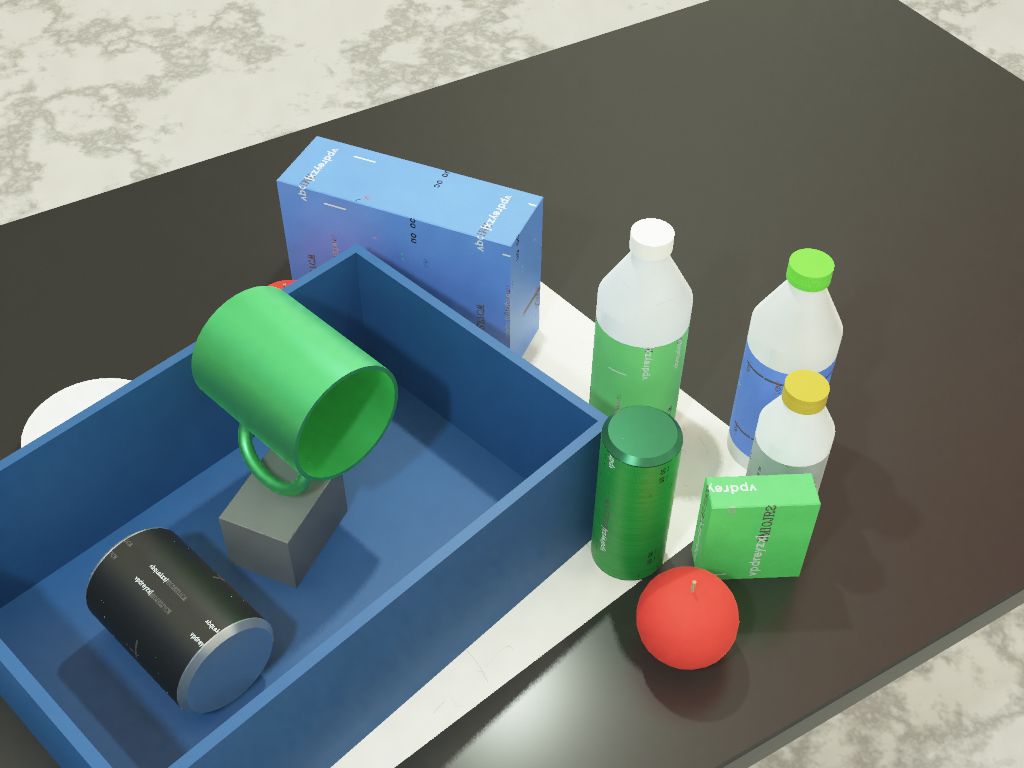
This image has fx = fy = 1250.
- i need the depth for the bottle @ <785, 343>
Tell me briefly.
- 0.86 m from the camera.
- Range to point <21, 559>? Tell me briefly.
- The camera is 0.85 m from point <21, 559>.
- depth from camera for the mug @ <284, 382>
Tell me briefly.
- Roughly 0.79 m.
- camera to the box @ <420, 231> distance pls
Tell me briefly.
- I'd estimate 0.95 m.
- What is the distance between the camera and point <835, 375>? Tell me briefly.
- I'd estimate 1.03 m.
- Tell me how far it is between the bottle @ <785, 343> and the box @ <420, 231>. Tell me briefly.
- Roughly 0.29 m.
